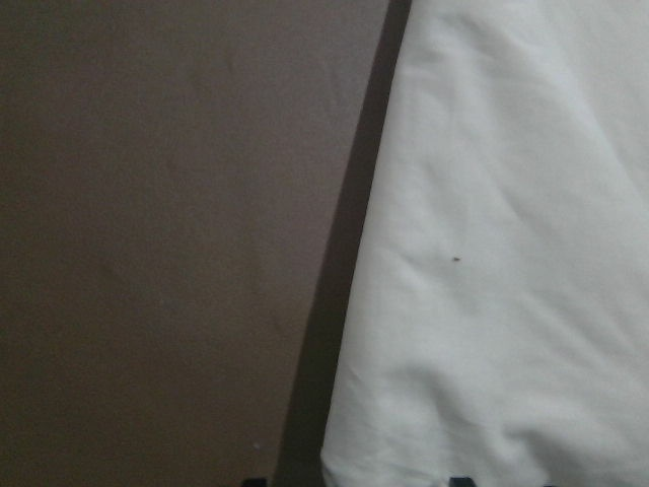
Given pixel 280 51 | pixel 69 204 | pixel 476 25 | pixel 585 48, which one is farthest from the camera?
pixel 585 48

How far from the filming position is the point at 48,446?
133 millimetres

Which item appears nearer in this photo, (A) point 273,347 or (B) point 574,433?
(A) point 273,347

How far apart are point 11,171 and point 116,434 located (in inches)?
3.25

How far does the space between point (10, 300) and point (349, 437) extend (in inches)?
4.37

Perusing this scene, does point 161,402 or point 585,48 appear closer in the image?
point 161,402

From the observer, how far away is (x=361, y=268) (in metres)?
0.166

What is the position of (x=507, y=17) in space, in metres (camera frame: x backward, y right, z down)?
(-0.191, 0.074, -0.093)

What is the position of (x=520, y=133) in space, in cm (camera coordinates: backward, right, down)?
(-18.9, 7.8, -4.5)

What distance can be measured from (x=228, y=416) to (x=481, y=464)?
0.091 m

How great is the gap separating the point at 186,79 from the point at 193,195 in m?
0.038

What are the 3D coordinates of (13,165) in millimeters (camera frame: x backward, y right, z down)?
(-136, -90, -23)

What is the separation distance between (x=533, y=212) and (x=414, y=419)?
9.3cm

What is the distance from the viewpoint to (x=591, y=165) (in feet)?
0.656

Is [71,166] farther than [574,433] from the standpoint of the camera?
No

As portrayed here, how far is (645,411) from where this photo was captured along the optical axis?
198mm

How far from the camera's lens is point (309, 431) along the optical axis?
15.7 centimetres

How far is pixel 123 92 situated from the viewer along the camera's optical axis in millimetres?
147

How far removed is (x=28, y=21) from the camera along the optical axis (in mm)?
140

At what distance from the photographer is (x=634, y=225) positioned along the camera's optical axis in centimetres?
20.7

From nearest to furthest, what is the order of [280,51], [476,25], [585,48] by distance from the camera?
[280,51]
[476,25]
[585,48]

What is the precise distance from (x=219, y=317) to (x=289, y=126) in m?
0.069

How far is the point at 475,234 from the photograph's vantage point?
178mm
